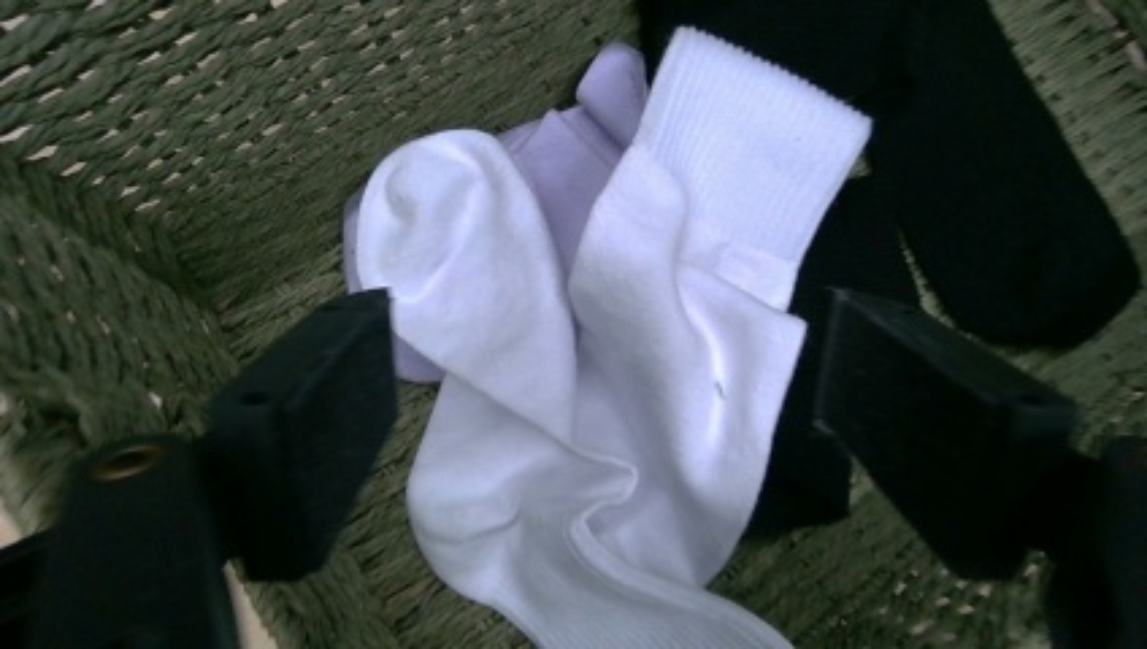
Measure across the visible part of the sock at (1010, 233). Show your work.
Actual size ≈ 12.8 cm
Edge pixels: (909, 59), (1074, 341)
Size in the image = √((1074 - 909)² + (341 - 59)²) = 327 px
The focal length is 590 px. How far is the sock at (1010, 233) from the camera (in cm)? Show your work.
Distance = focal length · actual size / size in the image = 590 · 12.8 / 327 = 23.1 cm
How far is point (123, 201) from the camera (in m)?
0.186
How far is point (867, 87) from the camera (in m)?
0.234
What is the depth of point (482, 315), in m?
0.189
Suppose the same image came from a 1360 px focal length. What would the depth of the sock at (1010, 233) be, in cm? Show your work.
Distance = focal length · actual size / size in the image = 1360 · 12.8 / 327 = 53.2 cm
